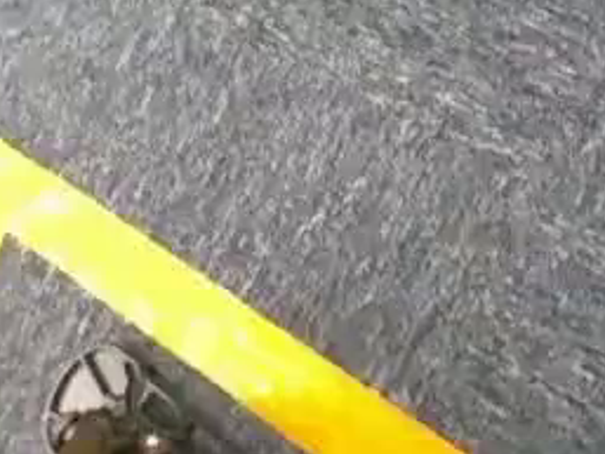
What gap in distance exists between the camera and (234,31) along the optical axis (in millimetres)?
835

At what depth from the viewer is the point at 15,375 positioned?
0.90 metres

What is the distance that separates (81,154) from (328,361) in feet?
0.92

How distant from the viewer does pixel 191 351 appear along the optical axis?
851 mm

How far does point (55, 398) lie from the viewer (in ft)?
2.92

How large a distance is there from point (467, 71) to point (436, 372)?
230mm

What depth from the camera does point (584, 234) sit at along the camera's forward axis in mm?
744

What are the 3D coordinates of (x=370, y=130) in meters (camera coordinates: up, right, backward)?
(0.076, 0.052, -0.795)

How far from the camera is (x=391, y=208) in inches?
31.02

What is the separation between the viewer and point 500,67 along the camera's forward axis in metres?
0.77

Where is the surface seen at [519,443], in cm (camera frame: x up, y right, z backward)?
(-15.9, 15.8, -75.3)

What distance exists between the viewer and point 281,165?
0.82 meters

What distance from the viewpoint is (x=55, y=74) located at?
88.6cm

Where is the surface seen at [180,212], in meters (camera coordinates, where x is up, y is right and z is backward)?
(0.012, -0.104, -0.841)

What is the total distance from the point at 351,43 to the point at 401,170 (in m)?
0.11
